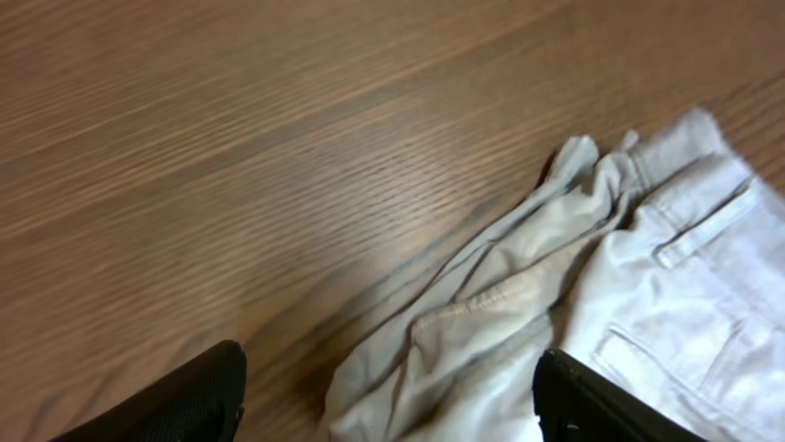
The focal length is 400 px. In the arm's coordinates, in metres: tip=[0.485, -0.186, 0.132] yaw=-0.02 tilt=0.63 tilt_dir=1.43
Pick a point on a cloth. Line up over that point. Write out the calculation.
Cloth: at (642, 240)
Where the gripper would land: (370, 320)
Offset right in the image ≈ 0.151 m
Offset up in the image ≈ 0.046 m
Image right, in the arm's axes = (cos(yaw), sin(yaw)) = (cos(-0.02), sin(-0.02)) = (1.000, -0.020)
Image up, in the arm's axes = (-sin(yaw), cos(yaw)) = (0.020, 1.000)
Move = offset right × image right + offset up × image up = 0.151 × (1.000, -0.020) + 0.046 × (0.020, 1.000) = (0.152, 0.043) m
New position = tip + move = (0.485, -0.186) + (0.152, 0.043) = (0.637, -0.143) m
Length of the move = √(0.152² + 0.043²) = 0.158 m
Already lined up (within 0.02 m)? 0.158 ≥ 0.02, so no
